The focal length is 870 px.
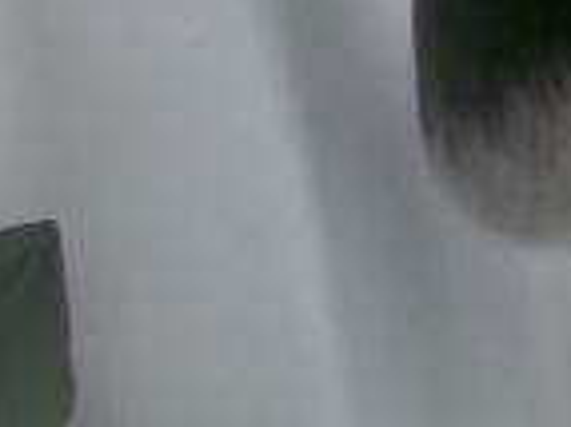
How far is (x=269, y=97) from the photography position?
0.166m

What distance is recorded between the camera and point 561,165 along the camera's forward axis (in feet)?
0.273

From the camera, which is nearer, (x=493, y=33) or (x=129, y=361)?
(x=493, y=33)

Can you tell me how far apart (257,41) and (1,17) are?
50mm

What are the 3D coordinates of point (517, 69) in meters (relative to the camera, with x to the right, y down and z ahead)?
(0.023, -0.014, 0.084)

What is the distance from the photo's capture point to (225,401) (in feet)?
0.530

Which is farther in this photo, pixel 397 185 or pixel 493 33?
pixel 397 185

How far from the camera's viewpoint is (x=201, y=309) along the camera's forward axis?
0.163m

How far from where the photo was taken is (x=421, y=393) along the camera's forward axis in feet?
0.517

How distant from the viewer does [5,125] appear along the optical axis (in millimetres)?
171

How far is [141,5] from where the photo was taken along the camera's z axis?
170 mm

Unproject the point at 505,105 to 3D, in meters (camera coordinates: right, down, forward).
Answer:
(0.022, -0.011, 0.084)

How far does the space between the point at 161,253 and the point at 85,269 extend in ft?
0.048

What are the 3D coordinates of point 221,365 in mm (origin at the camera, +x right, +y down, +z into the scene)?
(-11, 28, 162)

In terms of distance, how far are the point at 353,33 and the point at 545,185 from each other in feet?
0.286

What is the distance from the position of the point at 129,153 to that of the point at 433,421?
0.076m

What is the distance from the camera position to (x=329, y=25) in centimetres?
16.6

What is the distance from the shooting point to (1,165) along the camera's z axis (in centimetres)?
17.0

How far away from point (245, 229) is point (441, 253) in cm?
3.7
